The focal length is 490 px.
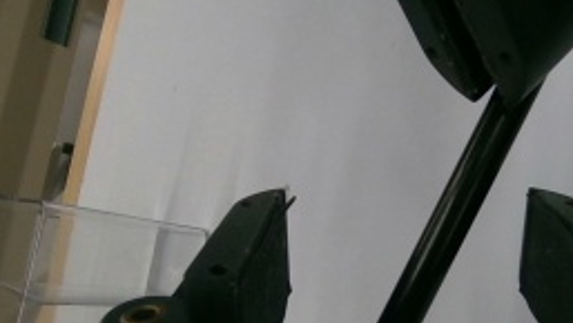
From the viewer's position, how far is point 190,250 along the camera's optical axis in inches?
10.71

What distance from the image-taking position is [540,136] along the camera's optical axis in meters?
0.155

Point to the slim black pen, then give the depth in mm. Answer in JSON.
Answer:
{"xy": [431, 266], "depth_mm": 85}

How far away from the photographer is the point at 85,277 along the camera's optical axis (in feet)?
0.765

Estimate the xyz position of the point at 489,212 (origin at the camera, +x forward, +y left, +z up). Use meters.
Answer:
(0.162, -0.072, -0.018)

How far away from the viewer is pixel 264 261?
85mm

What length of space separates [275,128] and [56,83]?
1373 mm

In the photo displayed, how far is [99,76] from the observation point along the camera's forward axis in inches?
20.49

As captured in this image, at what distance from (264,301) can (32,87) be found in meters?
1.513

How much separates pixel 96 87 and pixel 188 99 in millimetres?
222

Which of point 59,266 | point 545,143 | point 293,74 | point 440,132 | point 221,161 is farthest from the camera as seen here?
point 221,161

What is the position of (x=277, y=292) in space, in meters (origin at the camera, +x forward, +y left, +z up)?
(0.093, 0.002, -0.025)

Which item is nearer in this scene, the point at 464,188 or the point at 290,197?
the point at 464,188

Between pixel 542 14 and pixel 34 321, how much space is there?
0.226 meters

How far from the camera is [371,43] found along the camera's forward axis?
0.226m

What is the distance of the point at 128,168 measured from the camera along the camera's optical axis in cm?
37.5

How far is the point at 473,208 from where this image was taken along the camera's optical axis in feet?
0.278

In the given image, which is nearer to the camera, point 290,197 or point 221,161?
point 290,197
